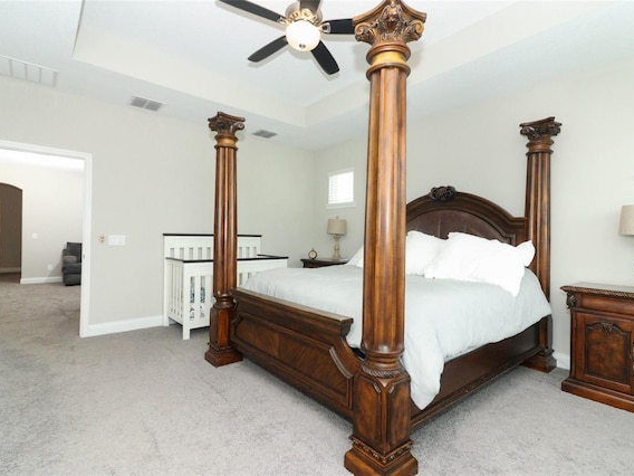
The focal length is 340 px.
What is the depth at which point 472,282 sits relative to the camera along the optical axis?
2.56 m

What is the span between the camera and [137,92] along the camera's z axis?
3541mm

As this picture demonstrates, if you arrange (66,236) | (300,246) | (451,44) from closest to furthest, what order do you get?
(451,44) < (300,246) < (66,236)

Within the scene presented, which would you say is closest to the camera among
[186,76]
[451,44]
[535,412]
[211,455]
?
[211,455]

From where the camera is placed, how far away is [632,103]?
2.66 metres

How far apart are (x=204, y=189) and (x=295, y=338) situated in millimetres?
3074

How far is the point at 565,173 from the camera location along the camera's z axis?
300 centimetres

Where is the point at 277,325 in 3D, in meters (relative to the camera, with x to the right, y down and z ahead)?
(-0.28, 0.62, 2.38)

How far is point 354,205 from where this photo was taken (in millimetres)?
5098

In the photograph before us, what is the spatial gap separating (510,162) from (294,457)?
10.7 feet

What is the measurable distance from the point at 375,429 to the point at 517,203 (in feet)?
9.03

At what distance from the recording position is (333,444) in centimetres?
183

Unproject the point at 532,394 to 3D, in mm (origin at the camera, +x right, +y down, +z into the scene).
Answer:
(1567, 1137, 2429)

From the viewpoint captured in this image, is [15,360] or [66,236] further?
[66,236]

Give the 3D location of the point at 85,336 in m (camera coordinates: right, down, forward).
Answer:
(-2.52, 1.08, 3.68)

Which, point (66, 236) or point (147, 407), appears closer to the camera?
point (147, 407)

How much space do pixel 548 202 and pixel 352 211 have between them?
2.64 meters

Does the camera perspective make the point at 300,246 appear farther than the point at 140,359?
Yes

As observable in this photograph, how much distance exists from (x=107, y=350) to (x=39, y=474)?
6.17ft

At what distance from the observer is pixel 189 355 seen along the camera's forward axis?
316 cm

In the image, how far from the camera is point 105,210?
3875 millimetres

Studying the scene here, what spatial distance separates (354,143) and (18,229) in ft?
33.0

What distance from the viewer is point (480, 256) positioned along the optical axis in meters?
2.73
